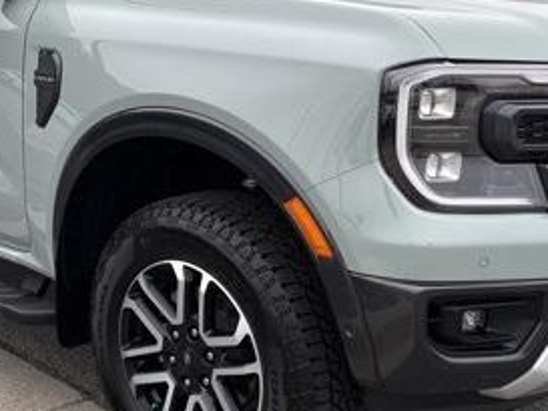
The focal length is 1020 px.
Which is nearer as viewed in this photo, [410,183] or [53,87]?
[410,183]

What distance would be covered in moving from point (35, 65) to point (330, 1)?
3.39 feet

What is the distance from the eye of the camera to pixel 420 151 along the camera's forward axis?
2314 mm

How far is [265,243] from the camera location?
2586 mm

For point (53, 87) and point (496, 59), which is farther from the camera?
point (53, 87)

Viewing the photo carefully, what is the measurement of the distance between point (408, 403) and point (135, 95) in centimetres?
110

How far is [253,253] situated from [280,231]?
12cm

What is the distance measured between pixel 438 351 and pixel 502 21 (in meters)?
0.78

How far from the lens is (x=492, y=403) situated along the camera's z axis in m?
2.50

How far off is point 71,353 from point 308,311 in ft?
6.05

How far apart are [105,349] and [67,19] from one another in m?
1.00

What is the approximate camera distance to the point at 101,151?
2.89 m

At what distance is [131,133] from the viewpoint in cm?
279

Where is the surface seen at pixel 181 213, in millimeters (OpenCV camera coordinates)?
(-250, 22, 2736)

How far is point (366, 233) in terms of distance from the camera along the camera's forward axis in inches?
91.5

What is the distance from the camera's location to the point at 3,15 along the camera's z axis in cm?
322

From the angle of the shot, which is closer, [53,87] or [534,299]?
[534,299]

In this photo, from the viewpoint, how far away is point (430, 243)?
2.27m

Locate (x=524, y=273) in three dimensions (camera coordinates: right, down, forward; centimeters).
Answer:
(56, 15, 230)

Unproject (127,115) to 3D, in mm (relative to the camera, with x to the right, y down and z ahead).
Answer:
(-406, -250, 2793)

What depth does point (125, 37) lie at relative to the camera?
2.85 meters
